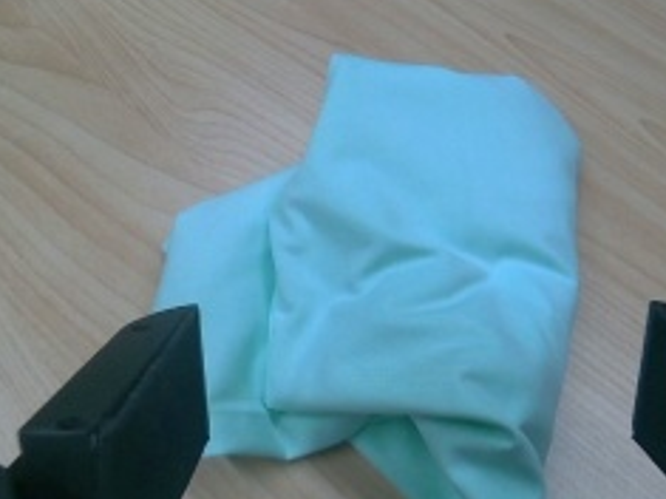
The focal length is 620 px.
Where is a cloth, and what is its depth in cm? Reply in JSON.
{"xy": [415, 284], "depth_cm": 17.1}
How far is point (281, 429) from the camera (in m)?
0.18
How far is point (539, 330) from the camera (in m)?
0.17
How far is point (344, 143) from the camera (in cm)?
20.1
